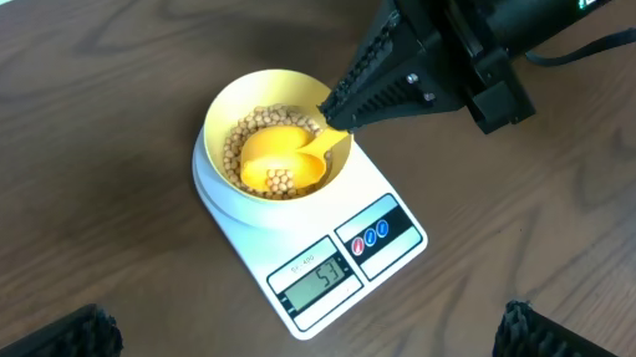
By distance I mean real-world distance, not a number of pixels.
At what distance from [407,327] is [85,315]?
0.317 meters

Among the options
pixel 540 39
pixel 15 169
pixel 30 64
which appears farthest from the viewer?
pixel 30 64

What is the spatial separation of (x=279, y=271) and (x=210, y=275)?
6.3 centimetres

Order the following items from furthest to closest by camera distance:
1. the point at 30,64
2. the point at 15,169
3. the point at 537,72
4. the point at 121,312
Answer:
the point at 537,72
the point at 30,64
the point at 15,169
the point at 121,312

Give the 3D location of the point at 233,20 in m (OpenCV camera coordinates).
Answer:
(-0.098, -0.183, 0.471)

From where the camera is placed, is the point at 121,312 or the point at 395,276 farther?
the point at 395,276

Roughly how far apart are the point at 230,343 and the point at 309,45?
0.329 meters

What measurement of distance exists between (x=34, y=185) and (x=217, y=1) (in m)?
0.283

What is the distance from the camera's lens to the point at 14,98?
396 millimetres

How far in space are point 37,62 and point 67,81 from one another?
0.133ft

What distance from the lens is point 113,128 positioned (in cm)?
39.7

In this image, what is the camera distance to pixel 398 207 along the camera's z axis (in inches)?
14.92

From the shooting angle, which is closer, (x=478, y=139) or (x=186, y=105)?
(x=186, y=105)

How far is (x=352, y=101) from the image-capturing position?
0.235m

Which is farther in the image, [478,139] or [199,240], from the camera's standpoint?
[478,139]

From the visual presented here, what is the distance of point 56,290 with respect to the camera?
33.0cm

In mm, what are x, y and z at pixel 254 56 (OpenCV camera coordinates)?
(-71, -136, 454)

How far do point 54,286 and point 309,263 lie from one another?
21.6 cm

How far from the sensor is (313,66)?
45.9 cm

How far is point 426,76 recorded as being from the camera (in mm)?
211

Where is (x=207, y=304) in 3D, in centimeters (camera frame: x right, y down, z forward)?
(-9.5, 10.8, 34.2)

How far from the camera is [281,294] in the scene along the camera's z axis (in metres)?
0.333

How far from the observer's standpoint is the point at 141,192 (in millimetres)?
374
